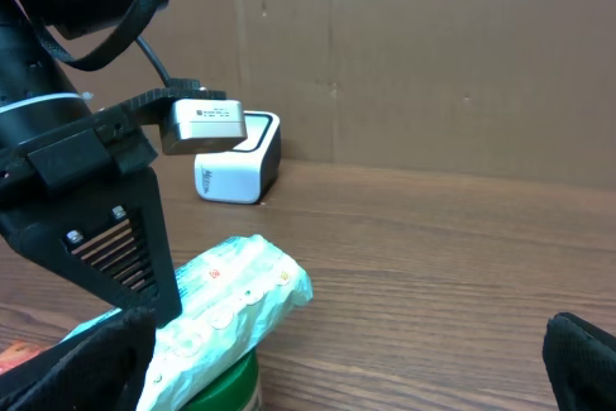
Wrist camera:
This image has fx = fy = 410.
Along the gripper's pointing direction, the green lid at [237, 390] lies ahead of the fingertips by 63 millimeters.
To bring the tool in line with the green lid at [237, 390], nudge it left.
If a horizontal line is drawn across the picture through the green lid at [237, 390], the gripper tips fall above it.
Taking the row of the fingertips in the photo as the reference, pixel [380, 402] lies below it.
